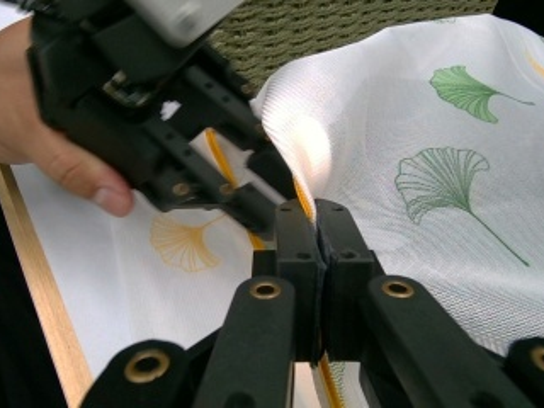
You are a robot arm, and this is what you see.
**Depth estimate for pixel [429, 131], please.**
roughly 25.0 centimetres

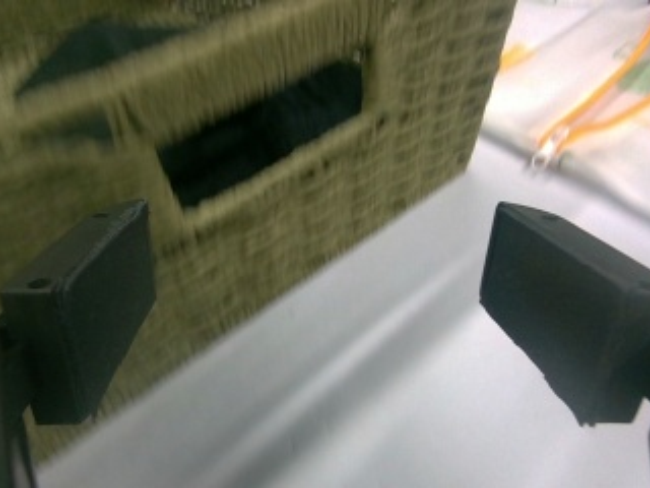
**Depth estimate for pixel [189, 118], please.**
roughly 11.2 centimetres

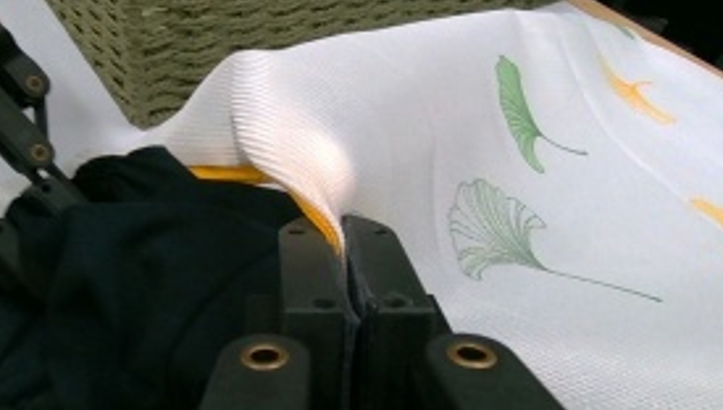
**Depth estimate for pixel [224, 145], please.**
roughly 17.1 centimetres

